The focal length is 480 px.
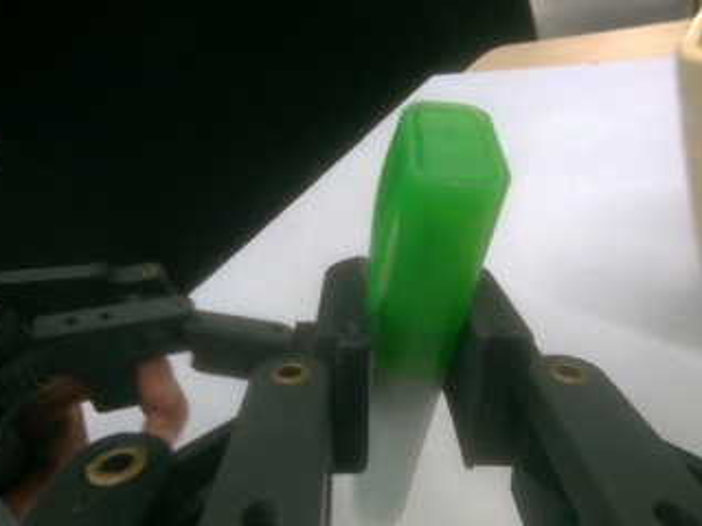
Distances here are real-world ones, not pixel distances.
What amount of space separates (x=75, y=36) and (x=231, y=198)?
0.392 metres

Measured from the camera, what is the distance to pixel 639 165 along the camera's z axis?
0.924 feet

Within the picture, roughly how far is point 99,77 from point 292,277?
2.342ft

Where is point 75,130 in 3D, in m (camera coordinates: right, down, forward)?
(-0.498, -0.241, 0.870)

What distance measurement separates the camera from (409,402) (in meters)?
0.095

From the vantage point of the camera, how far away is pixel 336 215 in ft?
1.378

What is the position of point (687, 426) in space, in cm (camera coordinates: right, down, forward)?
(12.5, 6.1, 17.3)

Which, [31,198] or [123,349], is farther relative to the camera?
[31,198]

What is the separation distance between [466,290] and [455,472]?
0.503ft

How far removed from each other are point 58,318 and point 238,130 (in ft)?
2.942

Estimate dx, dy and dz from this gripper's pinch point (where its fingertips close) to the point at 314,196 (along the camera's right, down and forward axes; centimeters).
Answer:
(-4.6, -7.2, 35.5)

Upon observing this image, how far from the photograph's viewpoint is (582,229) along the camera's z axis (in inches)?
10.57

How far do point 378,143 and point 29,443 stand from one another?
1.277ft

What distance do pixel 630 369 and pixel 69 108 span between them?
3.149ft

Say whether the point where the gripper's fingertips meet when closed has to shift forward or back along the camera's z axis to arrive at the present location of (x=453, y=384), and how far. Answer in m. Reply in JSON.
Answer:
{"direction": "back", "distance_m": 0.022}

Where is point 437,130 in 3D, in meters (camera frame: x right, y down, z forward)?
(0.014, -0.022, 0.077)

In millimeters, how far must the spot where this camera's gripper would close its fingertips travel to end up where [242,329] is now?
68

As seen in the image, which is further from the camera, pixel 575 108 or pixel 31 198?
pixel 31 198

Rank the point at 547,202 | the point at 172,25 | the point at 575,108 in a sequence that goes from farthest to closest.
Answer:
the point at 172,25, the point at 575,108, the point at 547,202

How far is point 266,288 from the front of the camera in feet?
1.275

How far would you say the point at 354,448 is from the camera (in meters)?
0.085

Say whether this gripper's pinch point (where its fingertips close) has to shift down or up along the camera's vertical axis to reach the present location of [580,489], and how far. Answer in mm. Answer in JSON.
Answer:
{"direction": "down", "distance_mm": 20}

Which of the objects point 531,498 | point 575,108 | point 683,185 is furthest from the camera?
point 575,108

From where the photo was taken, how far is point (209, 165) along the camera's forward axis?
3.239 feet

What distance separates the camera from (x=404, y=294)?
0.262 feet

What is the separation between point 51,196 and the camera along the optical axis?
2.921ft

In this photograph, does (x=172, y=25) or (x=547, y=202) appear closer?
(x=547, y=202)
